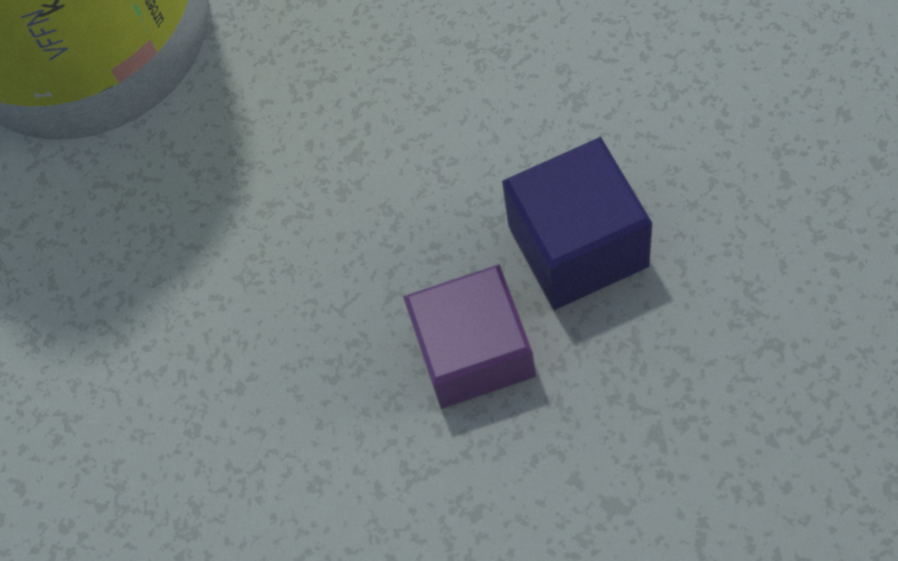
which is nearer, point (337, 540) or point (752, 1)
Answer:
point (337, 540)
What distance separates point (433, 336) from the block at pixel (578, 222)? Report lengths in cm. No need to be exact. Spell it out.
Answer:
four centimetres
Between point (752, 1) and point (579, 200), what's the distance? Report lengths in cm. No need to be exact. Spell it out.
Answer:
eight centimetres
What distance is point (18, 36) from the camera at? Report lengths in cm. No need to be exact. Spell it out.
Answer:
twenty-eight centimetres
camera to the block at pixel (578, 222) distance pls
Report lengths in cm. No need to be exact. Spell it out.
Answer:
twenty-seven centimetres
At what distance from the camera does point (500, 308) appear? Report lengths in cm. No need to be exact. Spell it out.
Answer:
twenty-seven centimetres
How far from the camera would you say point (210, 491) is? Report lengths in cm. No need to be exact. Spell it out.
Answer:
twenty-eight centimetres
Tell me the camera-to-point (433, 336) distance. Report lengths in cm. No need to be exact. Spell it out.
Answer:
twenty-seven centimetres
